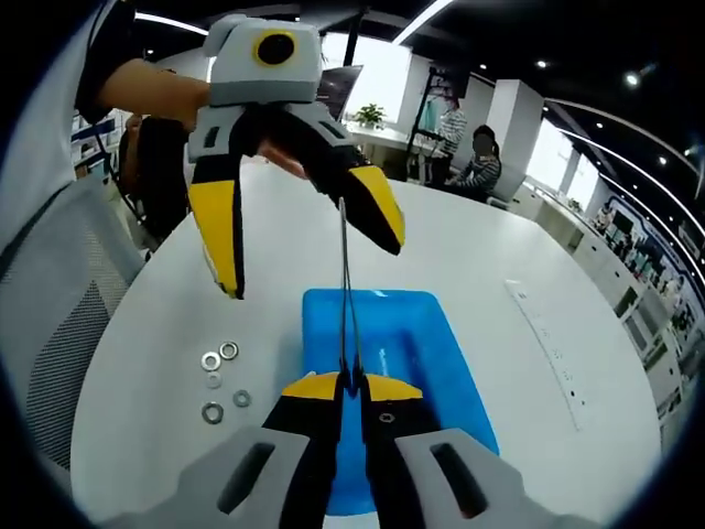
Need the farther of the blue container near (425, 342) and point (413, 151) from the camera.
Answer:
Point (413, 151)
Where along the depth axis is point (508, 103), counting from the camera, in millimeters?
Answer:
2533 millimeters
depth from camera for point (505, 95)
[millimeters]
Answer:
2554 millimeters
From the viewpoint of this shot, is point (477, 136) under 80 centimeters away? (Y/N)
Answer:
N
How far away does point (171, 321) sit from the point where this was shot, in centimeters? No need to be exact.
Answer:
18 centimeters
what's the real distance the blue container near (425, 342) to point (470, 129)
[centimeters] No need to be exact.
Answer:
466 centimeters
